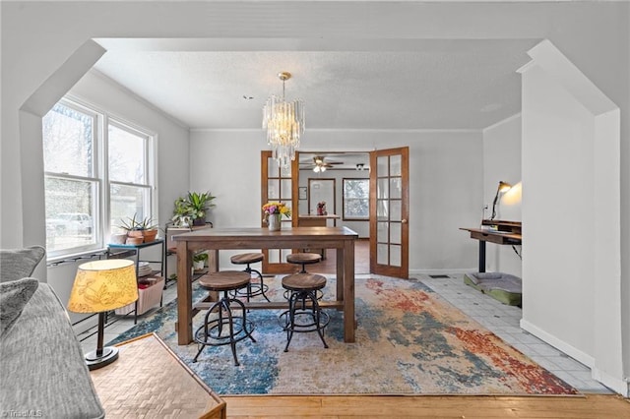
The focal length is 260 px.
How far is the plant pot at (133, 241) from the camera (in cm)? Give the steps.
Opposite edges: (125, 240), (143, 241)
Physical size ≈ 18.8 cm
Apparent size = √((143 - 125)² + (241 - 240)²) = 18 px
Distance = focal length · physical size / apparent size = 260 · 18.8 / 18 = 271.6 cm
